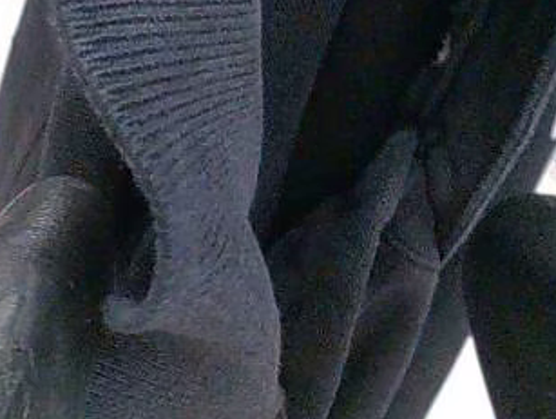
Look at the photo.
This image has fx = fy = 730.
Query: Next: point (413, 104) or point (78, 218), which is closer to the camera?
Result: Point (78, 218).
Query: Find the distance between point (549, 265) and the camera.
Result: 8.4 centimeters.
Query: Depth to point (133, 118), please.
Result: 7.1 centimeters.
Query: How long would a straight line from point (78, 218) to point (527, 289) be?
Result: 5.2 centimeters.
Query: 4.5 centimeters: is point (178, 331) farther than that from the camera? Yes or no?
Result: Yes.
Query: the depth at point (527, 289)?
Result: 8.5 centimeters.
